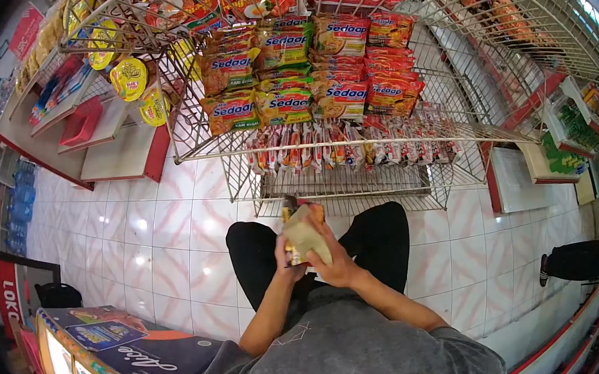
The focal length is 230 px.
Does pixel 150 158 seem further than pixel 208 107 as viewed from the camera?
Yes

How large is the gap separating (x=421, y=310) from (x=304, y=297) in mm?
289

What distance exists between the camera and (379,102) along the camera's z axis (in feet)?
1.631

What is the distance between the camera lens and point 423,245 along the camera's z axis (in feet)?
3.426

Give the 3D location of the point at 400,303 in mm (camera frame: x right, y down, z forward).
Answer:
(198, 232, 373)

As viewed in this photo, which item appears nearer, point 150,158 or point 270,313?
point 270,313

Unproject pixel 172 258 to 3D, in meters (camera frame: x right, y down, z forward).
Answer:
(-0.733, 0.407, 1.096)

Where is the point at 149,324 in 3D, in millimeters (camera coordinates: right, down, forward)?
(-858, 768, 879)

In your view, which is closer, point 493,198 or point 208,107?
point 208,107

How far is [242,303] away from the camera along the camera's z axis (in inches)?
40.14

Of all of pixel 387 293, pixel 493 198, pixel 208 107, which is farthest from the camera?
pixel 493 198

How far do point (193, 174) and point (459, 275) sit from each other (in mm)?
1656

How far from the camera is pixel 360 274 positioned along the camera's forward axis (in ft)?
1.317

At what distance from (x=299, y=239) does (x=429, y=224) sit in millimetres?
980

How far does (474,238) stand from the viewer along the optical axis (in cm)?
101.8

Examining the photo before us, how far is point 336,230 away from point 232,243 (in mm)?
583

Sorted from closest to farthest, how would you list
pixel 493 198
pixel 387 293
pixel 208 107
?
1. pixel 387 293
2. pixel 208 107
3. pixel 493 198

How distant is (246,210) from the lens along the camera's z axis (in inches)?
46.50

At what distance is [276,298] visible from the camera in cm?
42.4

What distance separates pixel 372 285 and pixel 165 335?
101.0 cm

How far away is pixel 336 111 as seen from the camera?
0.508 m

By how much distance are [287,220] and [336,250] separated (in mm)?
113

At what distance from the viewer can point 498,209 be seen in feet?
3.328
